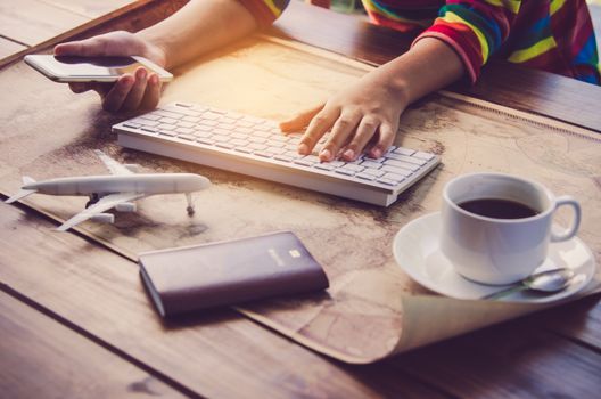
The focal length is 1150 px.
Would the white coffee cup go between two walls 0.15 meters apart?
Answer: yes
Let me know the length of the white computer keyboard. Measure in metres. Use a full sentence.
Answer: The estimated length of the white computer keyboard is 0.257 meters.
What depth would a depth sensor at the camera report for the white toy airplane, in metres? Use a full sentence.
Answer: Measured from the camera, the white toy airplane is 0.879 meters away.
For the log: distance between the white toy airplane at 113,190 and the passport cover at 230,273, in metres? Use a full sentence.
Answer: In the real scene, the white toy airplane at 113,190 and the passport cover at 230,273 are separated by 0.144 meters, point to point.
